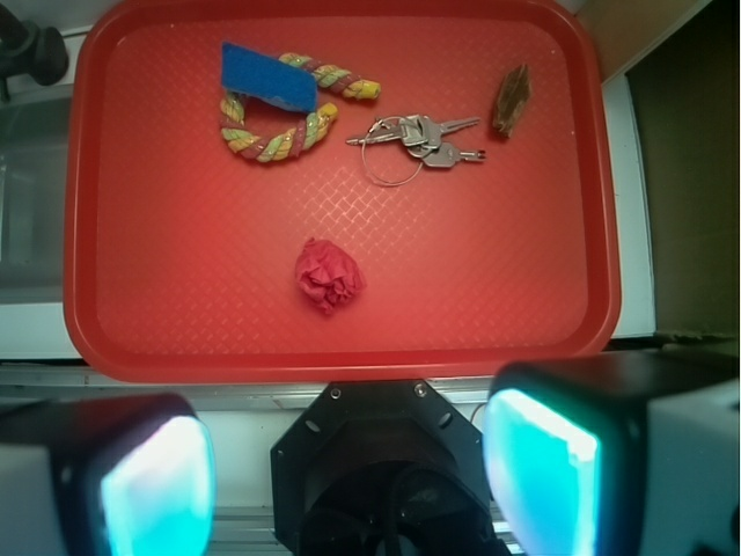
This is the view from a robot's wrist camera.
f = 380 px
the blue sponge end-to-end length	7 cm
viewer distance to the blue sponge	26 cm
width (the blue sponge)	3 cm
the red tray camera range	28 cm
